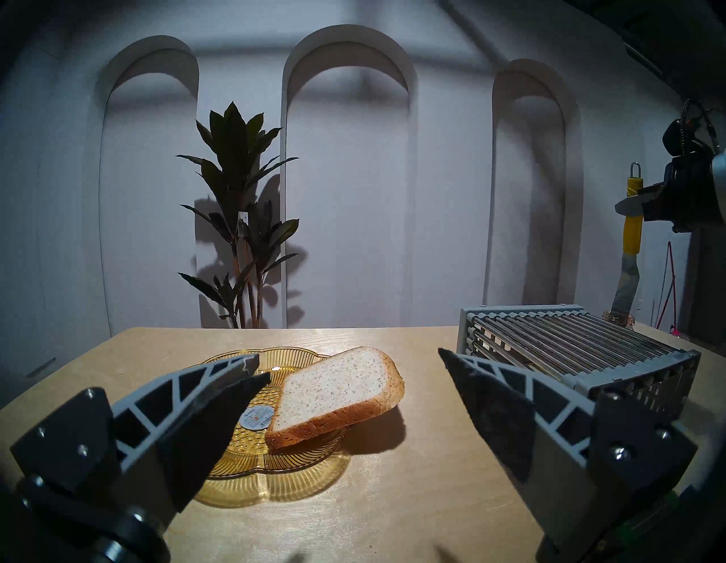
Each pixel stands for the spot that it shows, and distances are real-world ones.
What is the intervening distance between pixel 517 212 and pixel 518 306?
181.6 cm

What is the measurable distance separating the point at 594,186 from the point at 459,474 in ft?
7.835

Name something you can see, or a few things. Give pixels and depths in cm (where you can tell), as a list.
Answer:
- amber glass plate (275,484)
- jam jar (618,317): 35.0 cm

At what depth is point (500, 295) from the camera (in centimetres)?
198.2

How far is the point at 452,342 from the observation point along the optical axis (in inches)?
19.49

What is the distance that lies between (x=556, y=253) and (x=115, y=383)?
8.280ft

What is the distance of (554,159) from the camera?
187.0 cm

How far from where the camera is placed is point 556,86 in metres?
1.690

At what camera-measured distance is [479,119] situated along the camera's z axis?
62.16 inches

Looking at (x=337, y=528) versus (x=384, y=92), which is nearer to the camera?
(x=337, y=528)

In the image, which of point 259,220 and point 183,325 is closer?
point 259,220

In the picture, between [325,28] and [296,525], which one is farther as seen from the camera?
[325,28]

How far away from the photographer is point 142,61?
4.679 ft

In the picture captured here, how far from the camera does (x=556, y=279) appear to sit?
2.015 meters

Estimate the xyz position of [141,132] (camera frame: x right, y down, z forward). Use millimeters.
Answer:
(-1393, -948, 1519)

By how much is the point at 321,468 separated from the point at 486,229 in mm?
1763

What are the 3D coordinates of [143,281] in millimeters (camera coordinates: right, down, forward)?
(-1415, 16, 1671)

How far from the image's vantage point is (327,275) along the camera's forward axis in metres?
1.824
